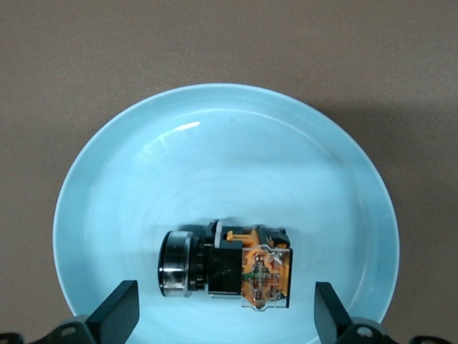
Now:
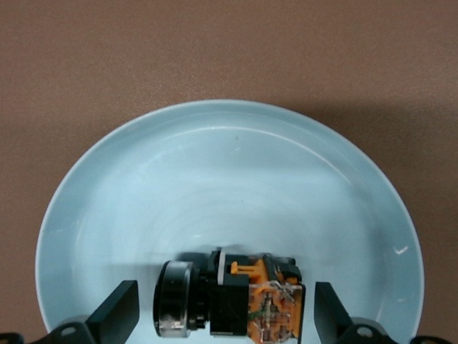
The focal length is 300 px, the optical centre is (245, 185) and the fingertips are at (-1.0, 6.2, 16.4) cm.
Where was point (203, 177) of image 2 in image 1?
[203, 155]
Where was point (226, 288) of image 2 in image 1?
[222, 251]
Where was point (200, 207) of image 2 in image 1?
[199, 182]
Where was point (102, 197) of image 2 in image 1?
[110, 175]
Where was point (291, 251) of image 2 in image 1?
[283, 223]
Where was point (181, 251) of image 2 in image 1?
[182, 222]
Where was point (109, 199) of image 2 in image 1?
[117, 176]
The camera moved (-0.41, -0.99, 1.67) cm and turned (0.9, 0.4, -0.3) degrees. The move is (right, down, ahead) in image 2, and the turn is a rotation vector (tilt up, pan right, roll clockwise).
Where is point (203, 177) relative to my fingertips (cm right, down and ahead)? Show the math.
Same point in image 1: (203, 155)
Lens distortion: small
With the camera's turn undone = (203, 155) rotated by (-0.9, -0.4, 0.3) degrees = (201, 160)
Parallax in y = 160 - 177 = -17 px
Pixels from centre = 160 - 185 = -25 px
Depth = (focal length * move down - pixels from centre * move ahead) / parallax = (300 * (-0.99) - (-25) * 1.67) / (-17) = (-297 - (-41.75)) / (-17) = -255.25 / (-17) = 15.0 cm
Right of the camera = (x - centre x) * depth / focal length = (203 - 245) * 15.0 / 300 = -2.1 cm
Down from the camera = (y - centre y) * depth / focal length = (177 - 185) * 15.0 / 300 = -0.4 cm
Offset = (right, down, depth) - fingertips = (-2.1, -0.4, 15.0) - (-1.0, 6.2, 16.4) = (-1.1, -6.6, -1.4) cm
Between the fingers? no
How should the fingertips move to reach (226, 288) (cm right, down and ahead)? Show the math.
Same point in image 1: (222, 251)
Lens distortion: small
With the camera's turn undone = (222, 251) rotated by (-0.9, -0.4, 0.3) degrees = (219, 256)
Parallax in y = 256 - 288 = -32 px
Pixels from centre = 256 - 185 = 71 px
Depth = (focal length * move down - pixels from centre * move ahead) / parallax = (300 * (-0.99) - 71 * 1.67) / (-32) = (-297 - 118.57) / (-32) = -415.57 / (-32) = 13.0 cm
Right of the camera = (x - centre x) * depth / focal length = (226 - 245) * 13.0 / 300 = -0.8 cm
Down from the camera = (y - centre y) * depth / focal length = (288 - 185) * 13.0 / 300 = 4.5 cm
Offset = (right, down, depth) - fingertips = (-0.8, 4.5, 13.0) - (-1.0, 6.2, 16.4) = (0.2, -1.7, -3.4) cm
Between the fingers? no
